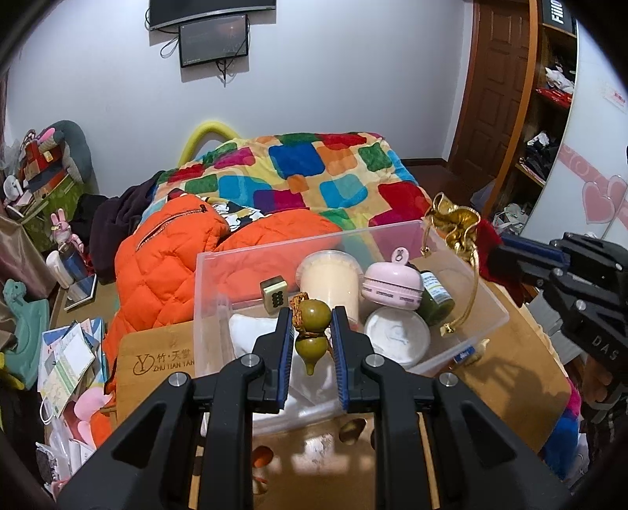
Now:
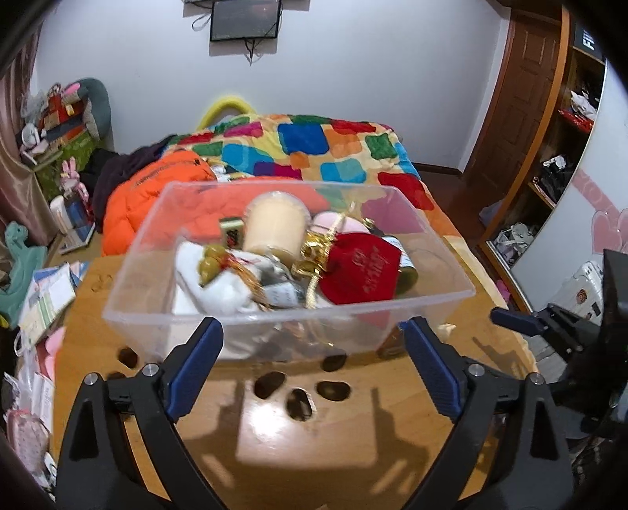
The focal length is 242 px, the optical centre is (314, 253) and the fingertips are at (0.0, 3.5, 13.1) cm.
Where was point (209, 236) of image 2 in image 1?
[246, 298]
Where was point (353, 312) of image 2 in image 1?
[430, 367]
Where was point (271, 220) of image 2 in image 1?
[327, 284]
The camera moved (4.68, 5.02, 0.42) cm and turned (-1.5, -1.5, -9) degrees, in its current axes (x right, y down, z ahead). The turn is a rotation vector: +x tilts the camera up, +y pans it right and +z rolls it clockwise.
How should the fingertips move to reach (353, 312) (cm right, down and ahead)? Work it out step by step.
Same point in image 1: (430, 367)
Lens distortion: too large to triangulate
Estimated depth ≈ 12.9 cm
Right of the camera ≈ 2.1 cm
Down from the camera ≈ 3.3 cm
Offset = (right, down, depth) − fingertips = (2.1, 3.3, 12.9) − (0.0, 3.5, 13.1) = (2.1, -0.2, -0.2) cm
Is that point where the fingertips would close? maybe
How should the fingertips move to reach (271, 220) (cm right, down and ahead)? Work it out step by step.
Same point in image 1: (327, 284)
Lens distortion: small
Without the rotation = (327, 284) rotated by (1.5, 1.5, 9) degrees = (329, 280)
Disparity in y = 280 − 220 = 60 px
Pixels from centre = 280 − 253 = 27 px
Depth = (focal length × move down − pixels from centre × move ahead) / disparity = (242 × 5.02 − 27 × 0.42) / 60 = (1214.84 − 11.34) / 60 = 1203.5 / 60 = 20.1 cm
Right of the camera = (x − centre x) × depth / focal length = (271 − 314) × 20.1 / 242 = -3.6 cm
Down from the camera = (y − centre y) × depth / focal length = (220 − 253) × 20.1 / 242 = -2.7 cm
Offset = (right, down, depth) − fingertips = (-3.6, -2.7, 20.1) − (0.0, 3.5, 13.1) = (-3.6, -6.2, 7.0) cm
Is that point where the fingertips would close? no
